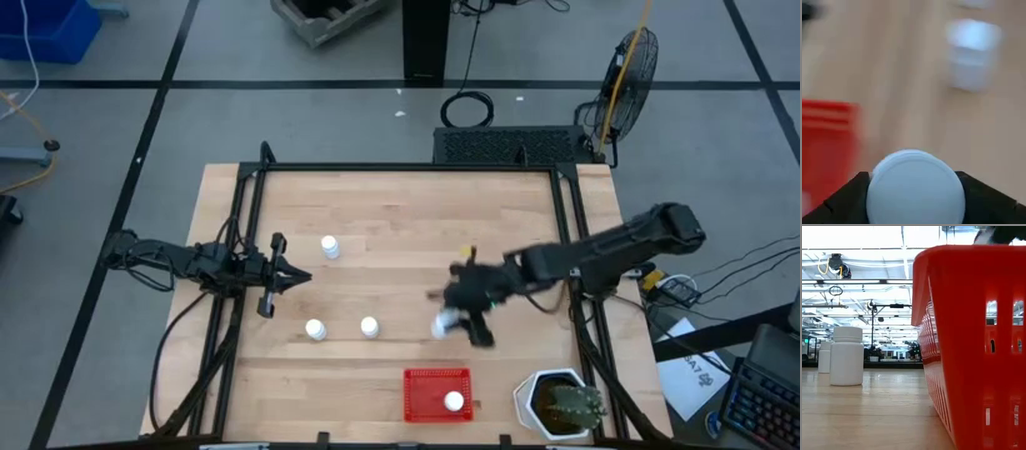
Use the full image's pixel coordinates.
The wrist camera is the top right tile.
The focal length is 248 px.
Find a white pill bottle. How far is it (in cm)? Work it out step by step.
Position in the image: (916, 201)
Edge pixels: (868, 190), (964, 214)
Apparent size = sqrt((964 - 868)^2 + (214 - 190)^2) = 99 px
True size: about 3.5 cm
Depth = focal length * true size / apparent size = 248 * 3.5 / 99 = 8.8 cm
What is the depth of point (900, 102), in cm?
30.8
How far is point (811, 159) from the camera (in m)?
0.295
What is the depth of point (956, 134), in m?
0.278
